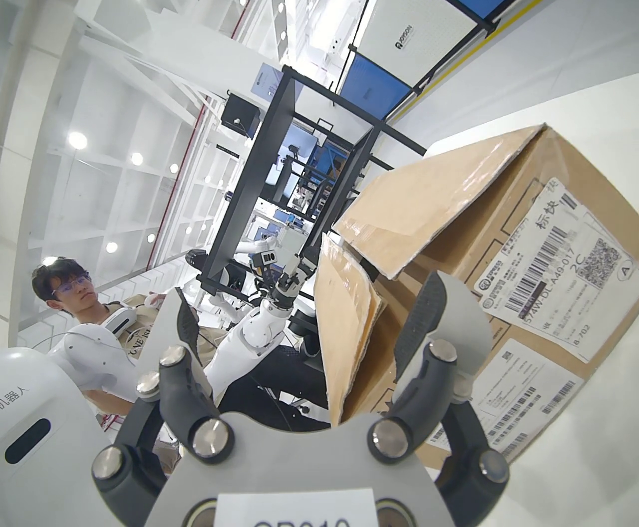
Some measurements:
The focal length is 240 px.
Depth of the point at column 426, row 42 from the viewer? Approximately 239.5 cm
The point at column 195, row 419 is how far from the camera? Approximately 6.0 cm
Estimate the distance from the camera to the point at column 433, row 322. Approximately 8.2 cm
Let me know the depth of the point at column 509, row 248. Approximately 14.6 cm
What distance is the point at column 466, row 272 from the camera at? Approximately 15.0 cm
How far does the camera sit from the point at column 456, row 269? Approximately 15.0 cm
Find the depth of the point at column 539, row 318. Approximately 15.8 cm
